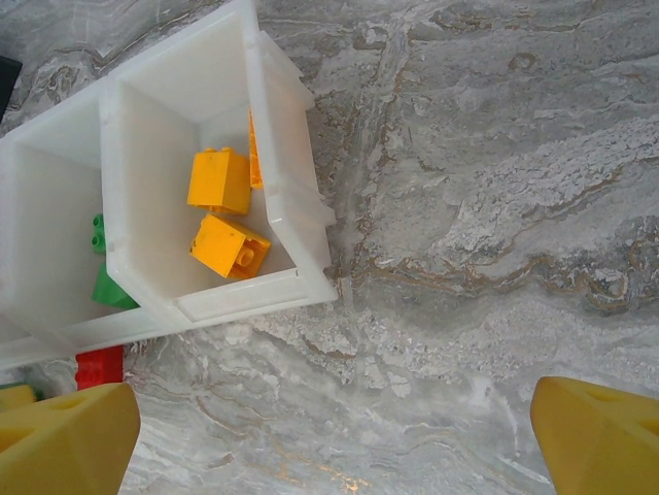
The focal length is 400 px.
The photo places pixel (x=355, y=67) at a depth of 286 millimeters.
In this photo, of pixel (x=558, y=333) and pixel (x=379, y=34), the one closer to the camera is pixel (x=558, y=333).
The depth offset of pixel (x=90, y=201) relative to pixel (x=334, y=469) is 113 millimeters.
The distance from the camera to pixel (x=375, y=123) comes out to 274 millimeters.
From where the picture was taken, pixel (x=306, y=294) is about 239 millimeters away.
